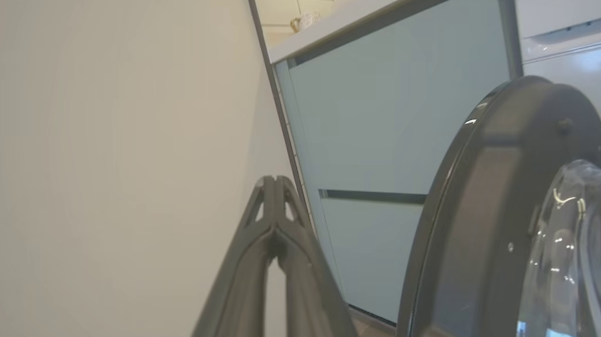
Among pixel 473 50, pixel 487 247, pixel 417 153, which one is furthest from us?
pixel 417 153

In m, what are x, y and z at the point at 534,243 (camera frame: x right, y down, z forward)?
(0.174, 0.056, 0.220)

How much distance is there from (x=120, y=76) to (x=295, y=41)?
1.438 ft

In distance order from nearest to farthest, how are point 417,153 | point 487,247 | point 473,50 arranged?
point 487,247 → point 473,50 → point 417,153

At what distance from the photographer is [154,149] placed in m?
0.681

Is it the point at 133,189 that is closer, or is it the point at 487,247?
the point at 487,247

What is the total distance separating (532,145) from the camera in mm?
215

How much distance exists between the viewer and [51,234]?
1.851ft

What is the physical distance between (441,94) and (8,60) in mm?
841

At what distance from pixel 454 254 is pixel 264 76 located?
2.549 feet

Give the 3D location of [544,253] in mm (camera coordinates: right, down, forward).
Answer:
(180, 63, 219)

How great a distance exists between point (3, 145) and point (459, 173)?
2.441 feet

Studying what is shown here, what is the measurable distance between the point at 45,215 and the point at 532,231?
2.563 feet

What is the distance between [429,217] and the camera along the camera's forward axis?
19.5cm

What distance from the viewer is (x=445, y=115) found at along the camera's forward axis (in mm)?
556

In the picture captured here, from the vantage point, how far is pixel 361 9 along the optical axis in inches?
22.80

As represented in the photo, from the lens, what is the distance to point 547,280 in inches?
8.39

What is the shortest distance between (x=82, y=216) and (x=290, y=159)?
575 mm

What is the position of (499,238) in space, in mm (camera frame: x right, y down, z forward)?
(132, 46, 197)

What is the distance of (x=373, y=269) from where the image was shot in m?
0.850

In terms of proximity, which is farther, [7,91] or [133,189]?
[133,189]

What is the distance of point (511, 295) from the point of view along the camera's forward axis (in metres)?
0.205
